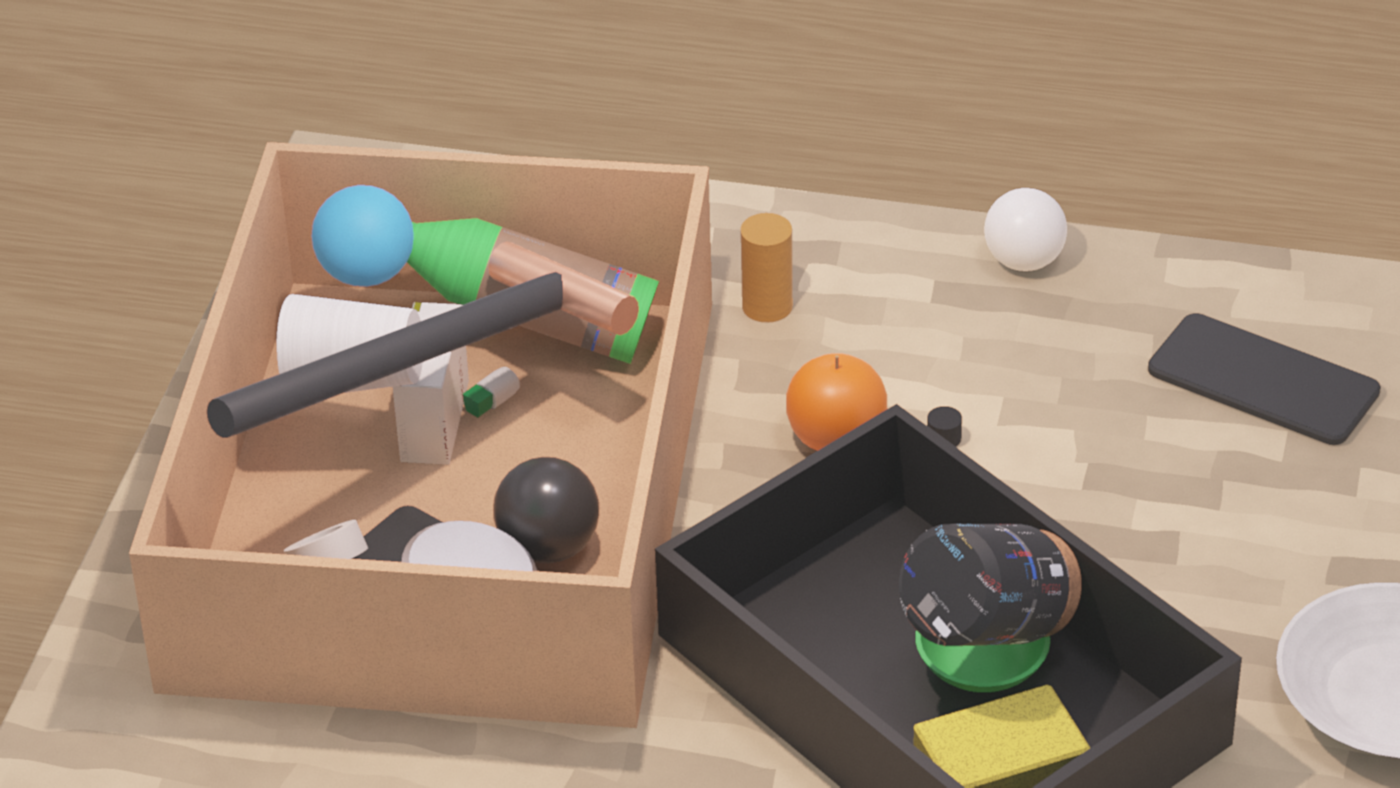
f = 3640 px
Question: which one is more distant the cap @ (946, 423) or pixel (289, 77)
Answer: pixel (289, 77)

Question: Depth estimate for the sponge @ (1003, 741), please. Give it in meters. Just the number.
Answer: 2.15

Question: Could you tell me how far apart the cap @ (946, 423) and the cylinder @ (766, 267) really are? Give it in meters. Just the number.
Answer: 0.17

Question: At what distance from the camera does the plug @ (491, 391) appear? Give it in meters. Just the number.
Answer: 2.41

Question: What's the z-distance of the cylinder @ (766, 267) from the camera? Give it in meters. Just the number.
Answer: 2.46

